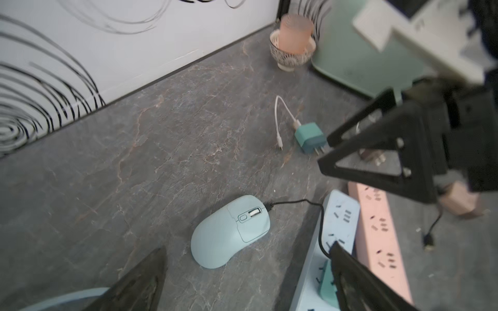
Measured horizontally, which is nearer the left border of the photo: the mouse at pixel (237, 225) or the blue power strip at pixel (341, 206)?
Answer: the mouse
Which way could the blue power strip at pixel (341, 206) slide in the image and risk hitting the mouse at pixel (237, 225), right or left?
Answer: left
